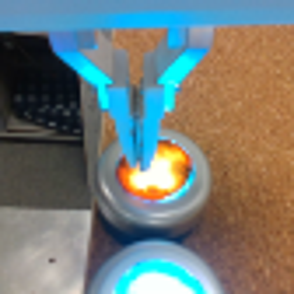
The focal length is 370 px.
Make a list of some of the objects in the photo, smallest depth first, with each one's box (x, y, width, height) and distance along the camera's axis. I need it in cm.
1. round silver metal container: [88, 242, 136, 52], 17.5 cm
2. round silver metal container: [98, 130, 112, 108], 19.9 cm

